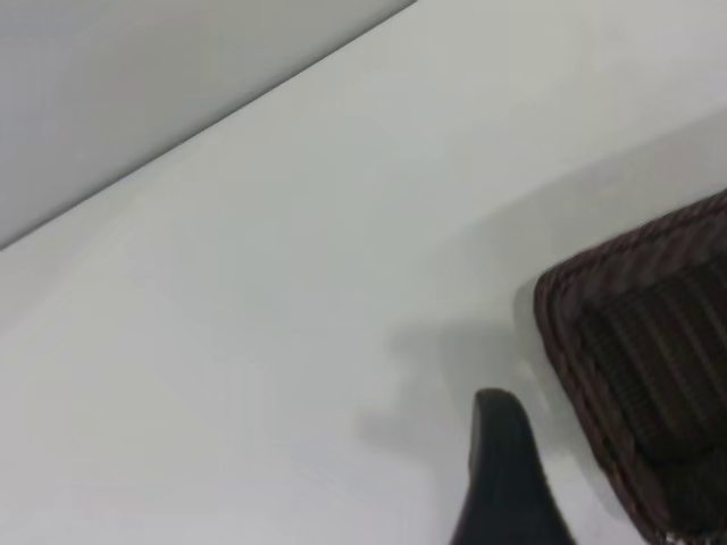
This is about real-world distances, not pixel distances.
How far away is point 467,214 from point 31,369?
0.393 meters

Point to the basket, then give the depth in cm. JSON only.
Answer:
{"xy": [636, 363], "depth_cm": 51.3}

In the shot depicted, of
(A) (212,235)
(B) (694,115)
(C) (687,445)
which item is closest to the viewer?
(C) (687,445)

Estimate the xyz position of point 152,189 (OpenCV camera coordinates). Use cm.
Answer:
(-18.8, -8.0, 60.2)

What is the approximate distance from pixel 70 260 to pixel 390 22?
0.341 m

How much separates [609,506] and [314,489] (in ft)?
0.730

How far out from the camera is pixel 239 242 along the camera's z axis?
584mm

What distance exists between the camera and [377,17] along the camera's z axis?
59.7 cm

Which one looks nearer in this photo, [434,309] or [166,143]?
[434,309]

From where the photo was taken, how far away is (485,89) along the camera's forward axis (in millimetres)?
565

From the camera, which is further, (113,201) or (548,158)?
(113,201)

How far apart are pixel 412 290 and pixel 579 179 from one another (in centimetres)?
15.6

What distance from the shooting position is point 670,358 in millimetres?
511

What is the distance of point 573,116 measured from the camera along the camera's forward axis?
0.551 meters

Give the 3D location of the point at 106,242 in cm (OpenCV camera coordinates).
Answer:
(-22.8, -3.4, 60.3)

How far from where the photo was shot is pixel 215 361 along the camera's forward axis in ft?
1.889

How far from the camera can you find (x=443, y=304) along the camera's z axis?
55.1 cm

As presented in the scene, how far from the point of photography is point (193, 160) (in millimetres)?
600
